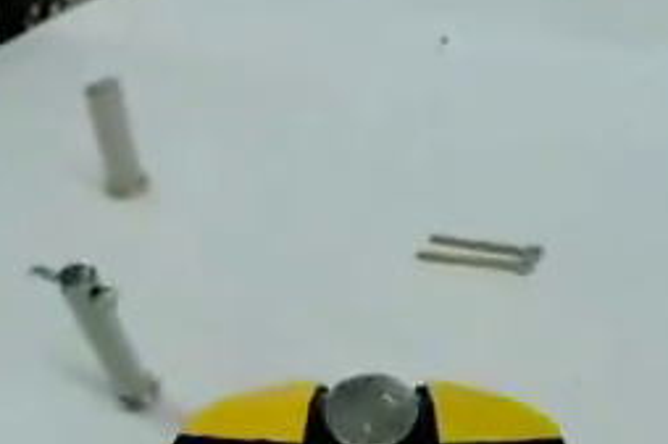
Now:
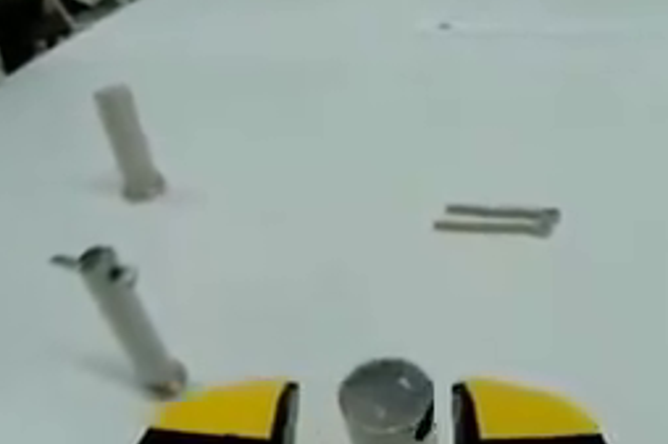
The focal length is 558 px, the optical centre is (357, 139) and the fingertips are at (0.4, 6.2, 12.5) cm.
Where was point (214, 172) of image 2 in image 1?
[198, 174]
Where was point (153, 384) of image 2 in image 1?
[125, 397]
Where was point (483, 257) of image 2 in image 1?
[464, 291]
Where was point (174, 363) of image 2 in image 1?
[147, 378]
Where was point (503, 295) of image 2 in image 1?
[480, 330]
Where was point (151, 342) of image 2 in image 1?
[126, 359]
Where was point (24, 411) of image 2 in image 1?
out of view
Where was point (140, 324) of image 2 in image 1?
[118, 342]
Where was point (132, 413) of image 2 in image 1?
[109, 422]
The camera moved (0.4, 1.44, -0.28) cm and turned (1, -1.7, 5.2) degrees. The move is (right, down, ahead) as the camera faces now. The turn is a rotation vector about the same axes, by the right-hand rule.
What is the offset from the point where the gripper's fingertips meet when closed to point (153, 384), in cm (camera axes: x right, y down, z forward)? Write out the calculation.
In image 1: (125, 397)
Lens distortion: too large to triangulate
Estimated depth ≈ 17.5 cm
Right of the camera ≈ -7.2 cm
Down from the camera ≈ 8.7 cm
Offset = (right, down, depth) - fingertips = (-7.2, 8.7, 17.5) - (0.4, 6.2, 12.5) = (-7.6, 2.5, 5.0) cm
Between the fingers? no
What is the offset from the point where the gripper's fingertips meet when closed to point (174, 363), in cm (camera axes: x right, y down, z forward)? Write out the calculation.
In image 1: (147, 378)
Lens distortion: too large to triangulate
Estimated depth ≈ 18.2 cm
Right of the camera ≈ -6.6 cm
Down from the camera ≈ 8.1 cm
Offset = (right, down, depth) - fingertips = (-6.6, 8.1, 18.2) - (0.4, 6.2, 12.5) = (-7.0, 1.9, 5.7) cm
Between the fingers? no
